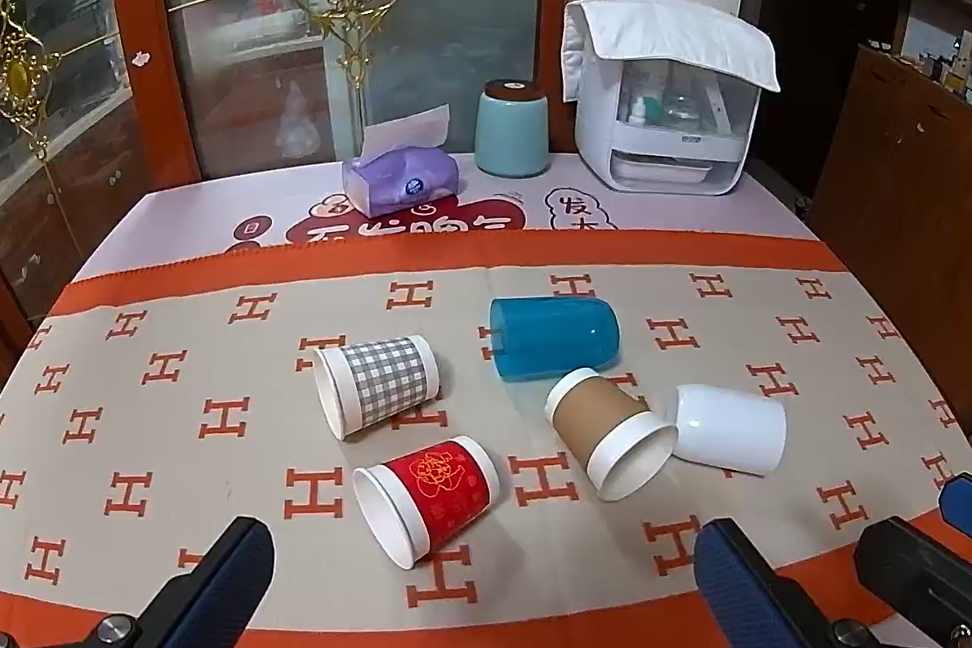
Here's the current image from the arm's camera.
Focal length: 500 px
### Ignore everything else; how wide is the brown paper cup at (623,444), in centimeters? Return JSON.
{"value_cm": 6.0}

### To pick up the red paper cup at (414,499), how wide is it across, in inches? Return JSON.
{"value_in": 2.4}

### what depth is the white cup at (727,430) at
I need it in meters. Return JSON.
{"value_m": 0.345}

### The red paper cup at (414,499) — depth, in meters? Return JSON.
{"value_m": 0.289}

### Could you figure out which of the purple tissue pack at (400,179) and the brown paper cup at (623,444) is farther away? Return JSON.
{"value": "purple tissue pack"}

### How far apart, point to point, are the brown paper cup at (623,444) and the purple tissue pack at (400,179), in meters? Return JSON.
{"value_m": 0.463}

